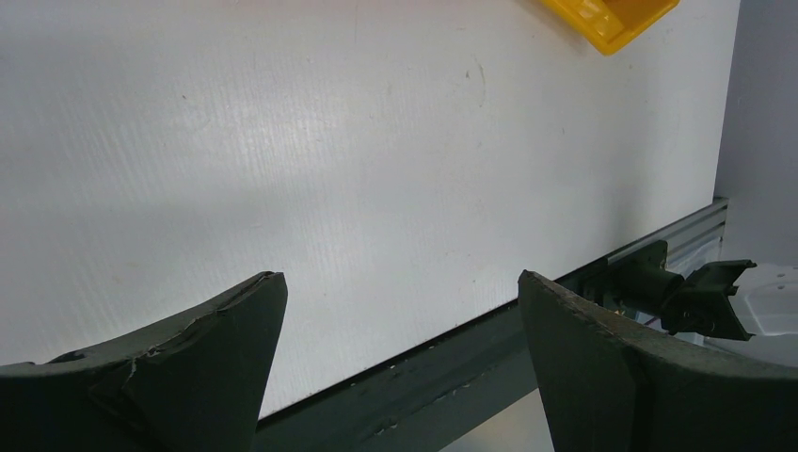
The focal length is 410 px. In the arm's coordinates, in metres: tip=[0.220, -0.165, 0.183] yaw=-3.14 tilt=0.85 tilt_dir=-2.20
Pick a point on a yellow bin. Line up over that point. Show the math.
Yellow bin: at (611, 21)
Going straight down, the gripper lands at: (268, 207)
Offset right in the picture ≈ 0.297 m
Offset up in the picture ≈ 0.149 m
Picture right, in the arm's axes = (cos(yaw), sin(yaw)) = (cos(-3.14), sin(-3.14)) = (-1.000, -0.002)
Picture up, in the arm's axes = (-sin(yaw), cos(yaw)) = (0.002, -1.000)
Move = offset right * picture right + offset up * picture up = 0.297 * (-1.000, -0.002) + 0.149 * (0.002, -1.000) = (-0.297, -0.150) m
Goal = tip + move = (0.220, -0.165) + (-0.297, -0.150) = (-0.077, -0.315) m
Distance to move = sqrt((-0.297)^2 + (-0.150)^2) = 0.333 m
Lined up already (within 0.02 m)? 0.333 >= 0.02, so no
